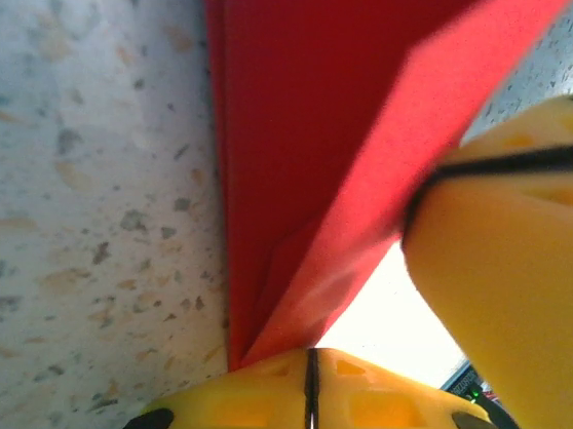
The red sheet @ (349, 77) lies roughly 70 millimetres from the fingertips.
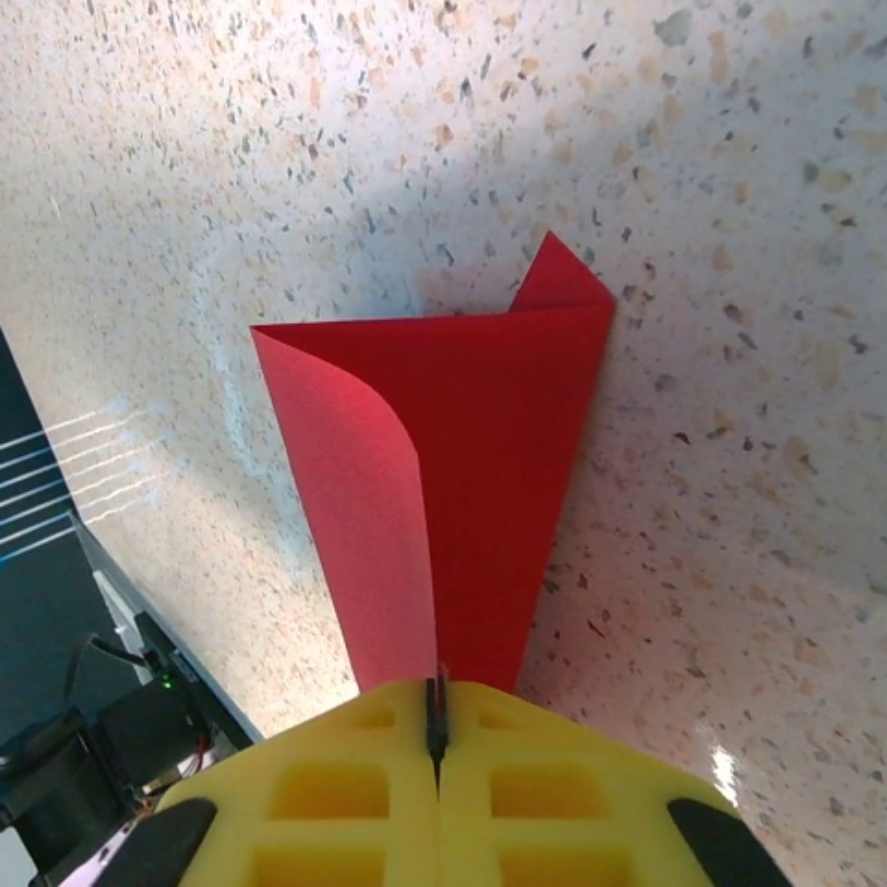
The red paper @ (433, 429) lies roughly 38 millimetres from the fingertips.
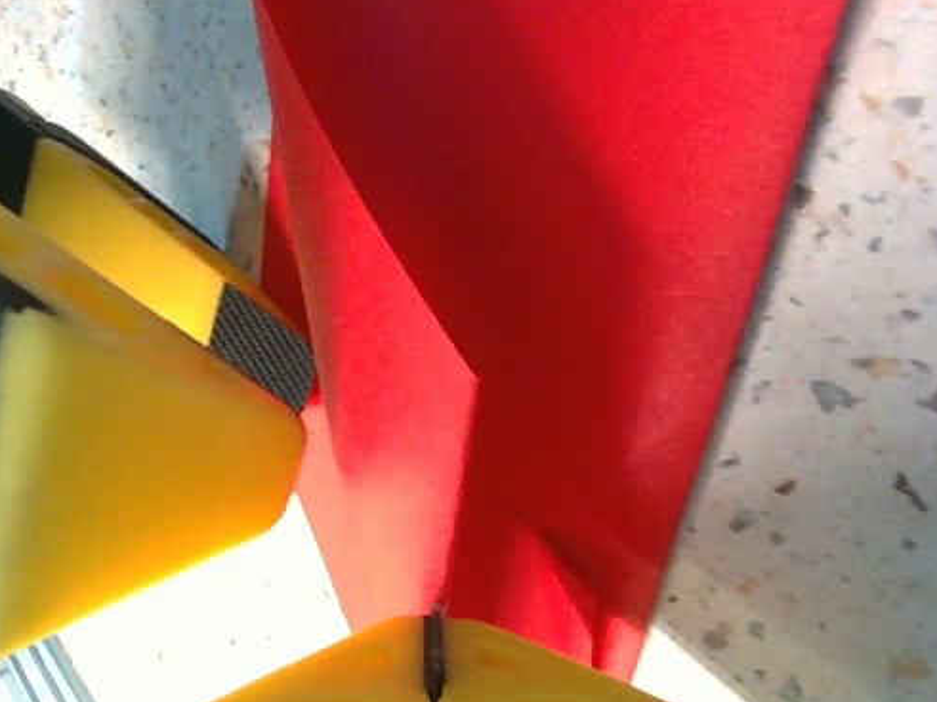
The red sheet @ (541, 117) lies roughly 70 millimetres from the fingertips.
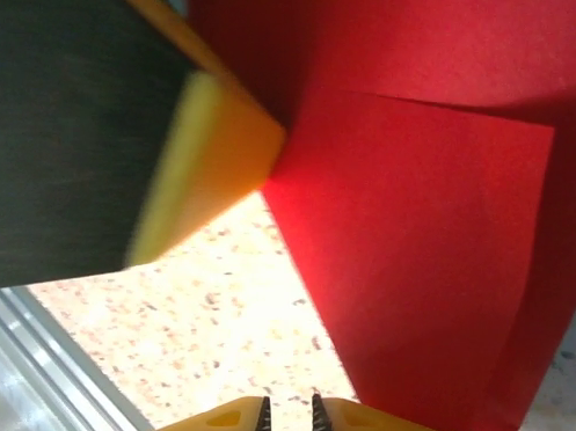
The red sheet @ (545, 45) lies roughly 79 millimetres from the fingertips.
